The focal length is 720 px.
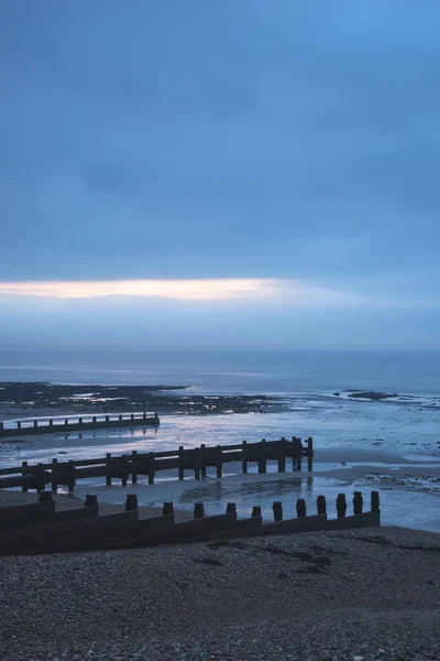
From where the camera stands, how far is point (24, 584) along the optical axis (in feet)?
37.9

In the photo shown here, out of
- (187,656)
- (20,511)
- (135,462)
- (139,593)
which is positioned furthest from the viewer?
(135,462)

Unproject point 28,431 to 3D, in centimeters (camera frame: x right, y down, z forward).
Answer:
(-1252, 656, 4712)

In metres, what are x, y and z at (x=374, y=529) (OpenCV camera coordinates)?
(4.54, 5.84, 21.25)

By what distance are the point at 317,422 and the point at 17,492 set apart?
4060 centimetres

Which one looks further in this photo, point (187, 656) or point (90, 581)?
point (90, 581)

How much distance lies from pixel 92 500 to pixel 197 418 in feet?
159

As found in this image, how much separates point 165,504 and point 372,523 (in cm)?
806

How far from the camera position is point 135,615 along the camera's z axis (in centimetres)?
1099

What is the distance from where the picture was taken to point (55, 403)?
75.2m

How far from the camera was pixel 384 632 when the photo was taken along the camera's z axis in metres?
10.8

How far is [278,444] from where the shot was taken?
36375 millimetres

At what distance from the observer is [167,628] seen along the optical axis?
10.6 meters

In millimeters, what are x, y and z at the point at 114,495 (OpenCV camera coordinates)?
(-4015, 6286, 27625)

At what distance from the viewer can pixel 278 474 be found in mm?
35188

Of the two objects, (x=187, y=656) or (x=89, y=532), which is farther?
(x=89, y=532)

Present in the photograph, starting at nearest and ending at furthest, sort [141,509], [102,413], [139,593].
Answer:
[139,593]
[141,509]
[102,413]

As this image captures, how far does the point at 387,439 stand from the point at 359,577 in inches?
1470

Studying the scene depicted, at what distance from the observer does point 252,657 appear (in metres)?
9.34

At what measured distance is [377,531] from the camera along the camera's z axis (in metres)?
20.9

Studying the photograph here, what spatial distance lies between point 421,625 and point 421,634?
58cm

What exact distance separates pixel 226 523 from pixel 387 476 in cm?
1861

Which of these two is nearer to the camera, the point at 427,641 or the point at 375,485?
the point at 427,641
